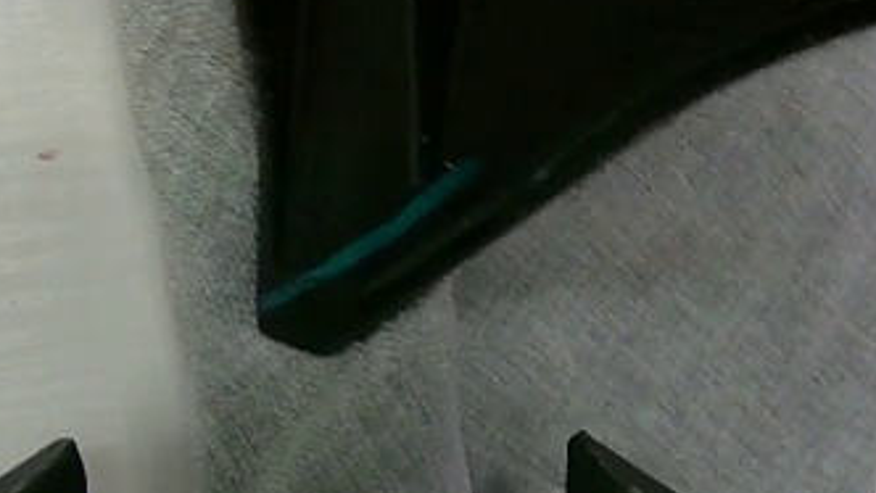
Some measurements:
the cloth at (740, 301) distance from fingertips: 4.0 inches.
